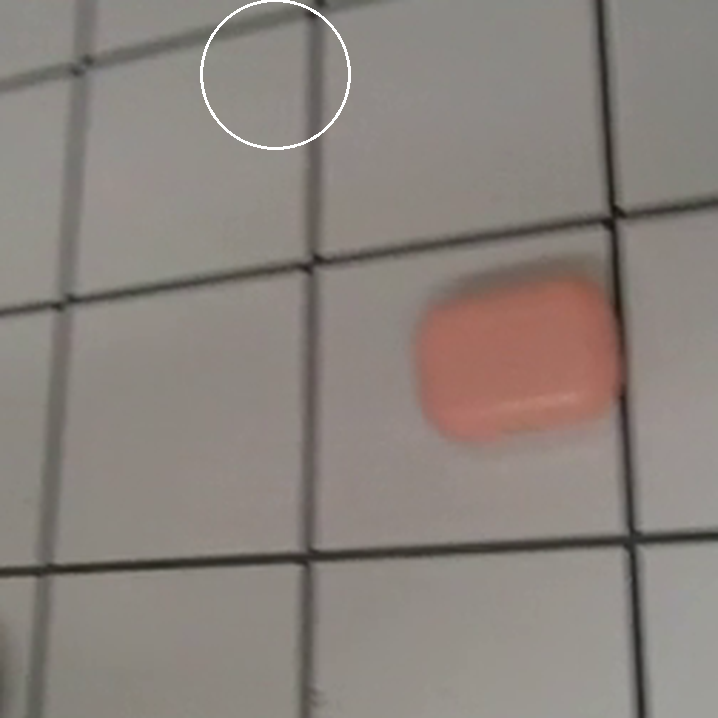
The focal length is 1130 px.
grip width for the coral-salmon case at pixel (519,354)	5.9 centimeters
